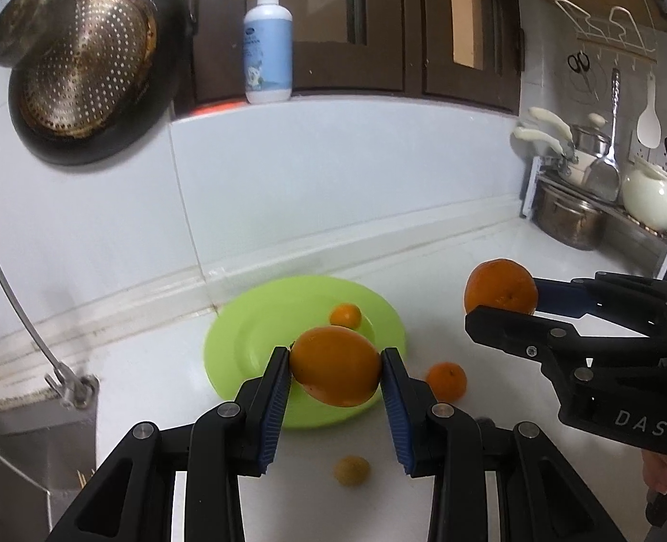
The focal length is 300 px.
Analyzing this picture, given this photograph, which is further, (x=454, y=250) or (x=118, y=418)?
(x=454, y=250)

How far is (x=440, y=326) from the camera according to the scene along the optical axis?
34.0 centimetres

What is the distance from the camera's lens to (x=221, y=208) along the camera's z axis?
13.12 inches

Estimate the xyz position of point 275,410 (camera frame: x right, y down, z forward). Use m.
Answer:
(-0.019, 0.045, 0.087)

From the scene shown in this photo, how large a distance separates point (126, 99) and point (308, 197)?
25.9cm

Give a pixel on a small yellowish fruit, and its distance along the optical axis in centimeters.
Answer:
(351, 470), 18.3 centimeters

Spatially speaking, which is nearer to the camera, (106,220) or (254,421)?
(254,421)

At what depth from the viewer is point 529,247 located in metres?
0.51

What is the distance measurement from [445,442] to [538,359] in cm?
5.7

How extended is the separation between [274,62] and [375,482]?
433 mm

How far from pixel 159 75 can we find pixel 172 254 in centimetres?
21.4

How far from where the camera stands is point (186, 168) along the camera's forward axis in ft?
0.95

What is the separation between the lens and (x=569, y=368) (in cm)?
7.3

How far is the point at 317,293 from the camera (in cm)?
37.9

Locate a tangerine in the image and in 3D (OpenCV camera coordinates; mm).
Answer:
(445, 379), at (102, 98, 240)

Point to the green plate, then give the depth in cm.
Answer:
[252,334], 32.8 cm

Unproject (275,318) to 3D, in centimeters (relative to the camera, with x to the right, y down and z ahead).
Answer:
(-7.1, 5.8, 35.0)

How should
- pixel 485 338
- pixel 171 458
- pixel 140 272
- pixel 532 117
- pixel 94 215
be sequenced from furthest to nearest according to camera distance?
pixel 532 117, pixel 140 272, pixel 94 215, pixel 485 338, pixel 171 458

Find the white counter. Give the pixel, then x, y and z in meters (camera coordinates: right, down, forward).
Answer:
[148,366], at (-0.223, 0.113, 0.289)

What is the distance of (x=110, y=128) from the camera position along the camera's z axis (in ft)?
0.65

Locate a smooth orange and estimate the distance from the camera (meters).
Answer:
(335, 366), 0.106 meters

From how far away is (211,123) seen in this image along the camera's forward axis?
27.7 cm
